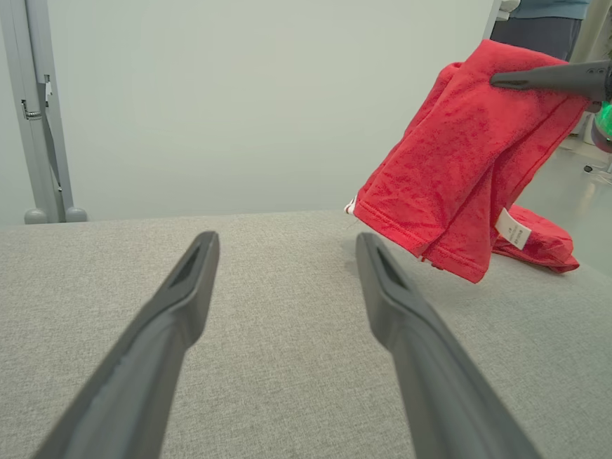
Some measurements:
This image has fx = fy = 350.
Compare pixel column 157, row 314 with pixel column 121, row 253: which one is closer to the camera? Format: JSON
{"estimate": "pixel column 157, row 314"}

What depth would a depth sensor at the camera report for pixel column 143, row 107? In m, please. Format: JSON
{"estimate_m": 0.618}

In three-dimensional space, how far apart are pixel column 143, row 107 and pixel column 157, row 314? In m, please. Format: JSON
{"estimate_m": 0.662}

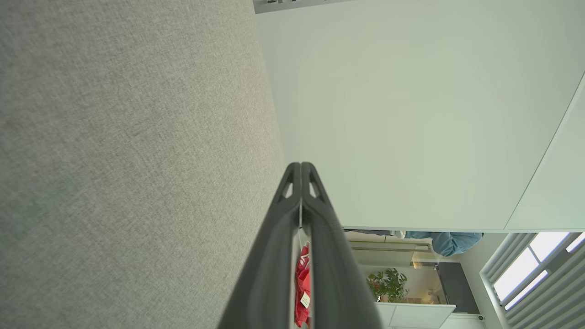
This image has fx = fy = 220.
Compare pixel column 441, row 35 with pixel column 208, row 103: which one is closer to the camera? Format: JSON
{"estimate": "pixel column 208, row 103"}

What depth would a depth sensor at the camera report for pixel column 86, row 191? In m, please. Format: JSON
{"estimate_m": 0.109}

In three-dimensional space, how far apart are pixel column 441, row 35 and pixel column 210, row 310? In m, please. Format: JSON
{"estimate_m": 0.781}

